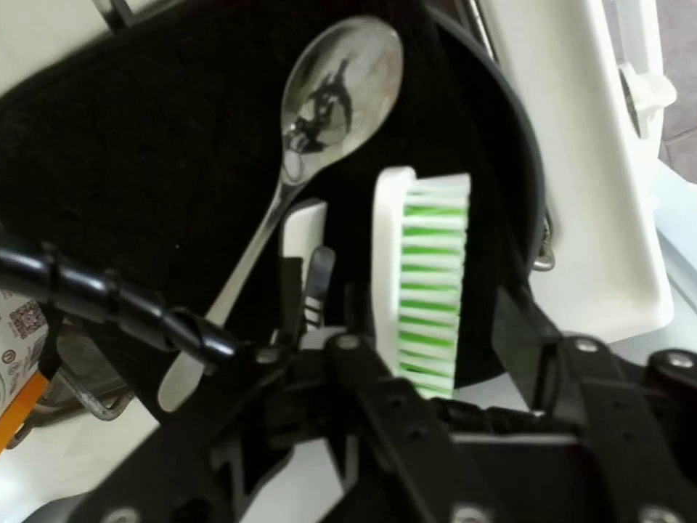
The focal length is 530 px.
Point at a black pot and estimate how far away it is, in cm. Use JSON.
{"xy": [524, 146], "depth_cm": 17.5}
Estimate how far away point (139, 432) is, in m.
0.43
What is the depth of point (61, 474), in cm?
46.3
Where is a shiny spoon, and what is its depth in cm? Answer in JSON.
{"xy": [343, 87], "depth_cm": 17.3}
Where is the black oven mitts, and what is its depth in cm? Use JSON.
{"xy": [106, 166], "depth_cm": 18.9}
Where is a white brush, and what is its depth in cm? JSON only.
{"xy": [385, 269], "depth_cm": 16.5}
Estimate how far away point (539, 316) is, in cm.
14.3
